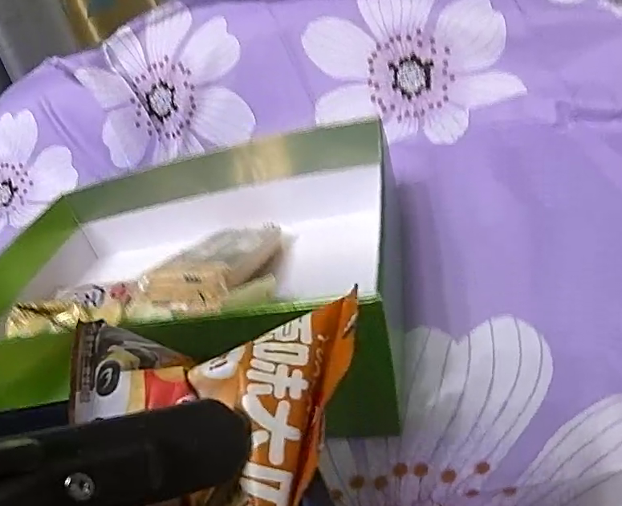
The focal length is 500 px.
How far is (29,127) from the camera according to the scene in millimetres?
611

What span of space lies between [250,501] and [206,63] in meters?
0.548

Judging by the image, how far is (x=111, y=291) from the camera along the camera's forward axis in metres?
0.326

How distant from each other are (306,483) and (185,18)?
1.930 feet

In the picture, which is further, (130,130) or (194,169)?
(130,130)

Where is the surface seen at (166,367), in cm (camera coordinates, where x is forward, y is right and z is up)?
(11.7, -3.6, -2.8)

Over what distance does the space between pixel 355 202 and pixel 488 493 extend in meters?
0.233

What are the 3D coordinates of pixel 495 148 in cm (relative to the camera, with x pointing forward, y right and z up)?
(39.8, 16.0, 9.3)

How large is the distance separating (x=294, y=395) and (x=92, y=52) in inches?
23.10

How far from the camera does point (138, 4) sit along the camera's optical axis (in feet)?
3.059

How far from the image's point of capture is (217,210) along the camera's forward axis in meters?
0.372

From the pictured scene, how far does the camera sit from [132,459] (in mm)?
74

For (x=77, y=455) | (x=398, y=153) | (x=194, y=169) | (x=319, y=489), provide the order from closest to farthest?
(x=77, y=455) → (x=319, y=489) → (x=194, y=169) → (x=398, y=153)

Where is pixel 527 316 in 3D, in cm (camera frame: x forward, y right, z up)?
(23.2, 11.1, -2.7)

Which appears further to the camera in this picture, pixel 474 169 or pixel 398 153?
pixel 398 153

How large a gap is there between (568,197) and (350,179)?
0.158 m

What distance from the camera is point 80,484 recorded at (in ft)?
0.217

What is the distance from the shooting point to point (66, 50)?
99.2cm

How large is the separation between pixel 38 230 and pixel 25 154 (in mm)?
359

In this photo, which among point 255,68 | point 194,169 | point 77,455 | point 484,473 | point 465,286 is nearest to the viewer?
point 77,455

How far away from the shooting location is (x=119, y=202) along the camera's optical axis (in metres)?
0.378

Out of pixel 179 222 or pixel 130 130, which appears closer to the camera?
pixel 179 222

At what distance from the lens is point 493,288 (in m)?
0.257
